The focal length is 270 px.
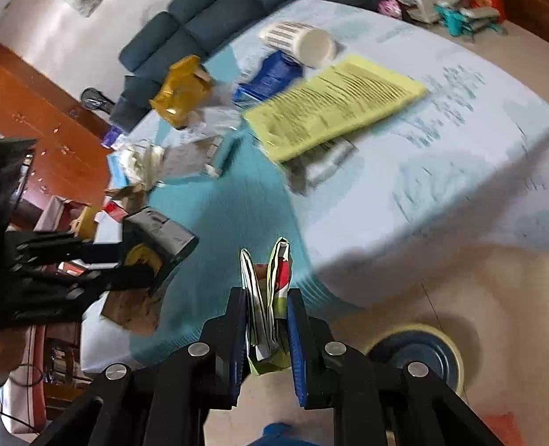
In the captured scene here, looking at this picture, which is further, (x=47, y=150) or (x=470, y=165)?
(x=47, y=150)

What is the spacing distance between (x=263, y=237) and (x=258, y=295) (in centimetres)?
11.2

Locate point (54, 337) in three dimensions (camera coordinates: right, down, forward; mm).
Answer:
(-1231, 639, 1026)

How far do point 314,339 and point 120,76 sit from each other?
299.4 cm

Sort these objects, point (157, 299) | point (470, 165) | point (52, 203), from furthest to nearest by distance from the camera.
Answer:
point (52, 203)
point (157, 299)
point (470, 165)

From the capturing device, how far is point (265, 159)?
0.277 metres

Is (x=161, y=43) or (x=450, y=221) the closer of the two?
(x=450, y=221)

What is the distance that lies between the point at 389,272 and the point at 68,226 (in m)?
1.489

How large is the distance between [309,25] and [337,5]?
0.801ft

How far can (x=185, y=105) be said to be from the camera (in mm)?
315

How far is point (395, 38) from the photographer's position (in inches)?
10.49

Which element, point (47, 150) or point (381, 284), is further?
point (47, 150)

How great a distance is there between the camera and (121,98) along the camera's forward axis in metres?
1.762

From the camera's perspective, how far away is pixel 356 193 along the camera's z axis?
0.659 ft

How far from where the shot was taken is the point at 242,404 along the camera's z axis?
848mm

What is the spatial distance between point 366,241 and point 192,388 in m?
0.151

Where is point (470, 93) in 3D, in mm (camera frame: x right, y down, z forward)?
(184, -121, 178)

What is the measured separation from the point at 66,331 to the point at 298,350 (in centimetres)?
170.4

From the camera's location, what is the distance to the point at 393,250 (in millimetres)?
174

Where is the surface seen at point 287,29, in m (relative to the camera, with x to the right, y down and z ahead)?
(0.021, -0.261, 0.294)

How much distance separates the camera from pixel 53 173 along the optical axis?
2.324m

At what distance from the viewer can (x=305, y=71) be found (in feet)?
1.018

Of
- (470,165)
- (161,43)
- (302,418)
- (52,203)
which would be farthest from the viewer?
(161,43)
